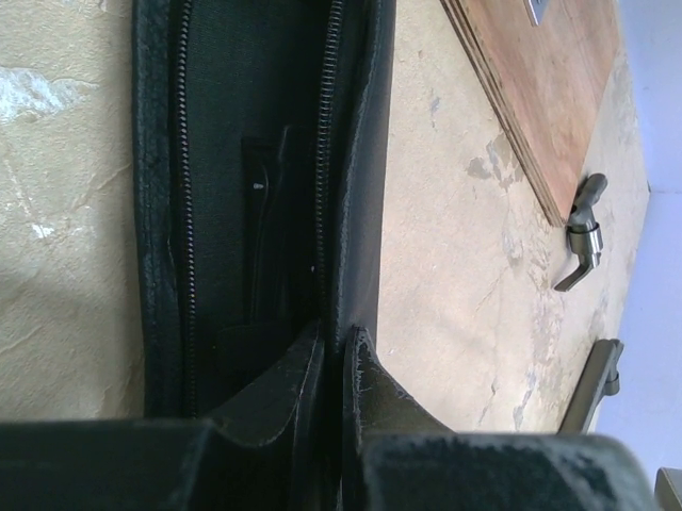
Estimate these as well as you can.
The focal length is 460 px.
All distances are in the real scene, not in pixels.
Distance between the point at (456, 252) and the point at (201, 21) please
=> 19.6 cm.
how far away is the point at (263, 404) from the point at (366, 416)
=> 1.9 cm.
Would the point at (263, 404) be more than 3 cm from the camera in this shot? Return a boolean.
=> True
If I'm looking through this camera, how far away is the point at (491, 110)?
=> 29.8 cm.
